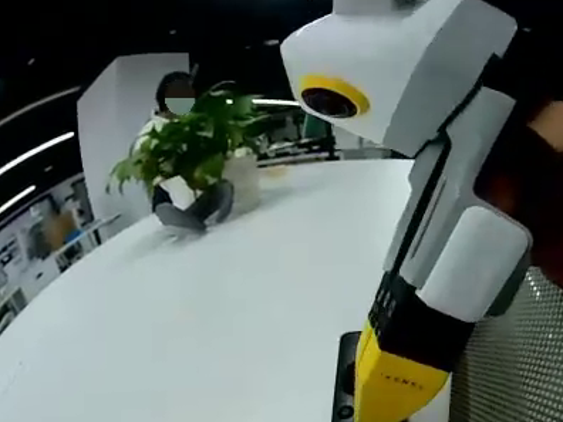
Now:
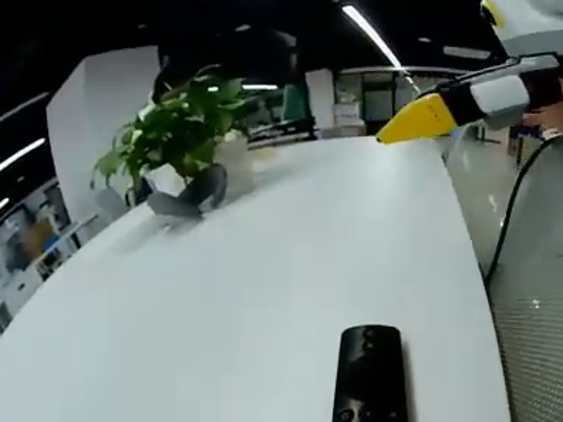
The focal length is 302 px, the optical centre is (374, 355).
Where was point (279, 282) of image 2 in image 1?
[255, 300]
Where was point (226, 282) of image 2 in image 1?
[210, 296]
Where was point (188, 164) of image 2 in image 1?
[198, 177]
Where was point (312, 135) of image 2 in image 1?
[332, 155]
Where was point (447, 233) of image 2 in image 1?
hidden
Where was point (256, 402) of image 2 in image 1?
[206, 413]
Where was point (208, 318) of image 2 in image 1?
[186, 330]
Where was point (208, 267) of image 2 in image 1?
[198, 281]
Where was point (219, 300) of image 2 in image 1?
[200, 314]
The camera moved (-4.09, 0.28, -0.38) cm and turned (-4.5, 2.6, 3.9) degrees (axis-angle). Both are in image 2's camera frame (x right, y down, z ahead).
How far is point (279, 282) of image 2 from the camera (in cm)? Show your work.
Match in image 1: (255, 300)
Lens distortion: too large to triangulate
Estimated depth ≈ 25.4 cm
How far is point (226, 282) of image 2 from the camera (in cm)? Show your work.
Match in image 1: (210, 296)
Lens distortion: too large to triangulate
Estimated depth ≈ 26.5 cm
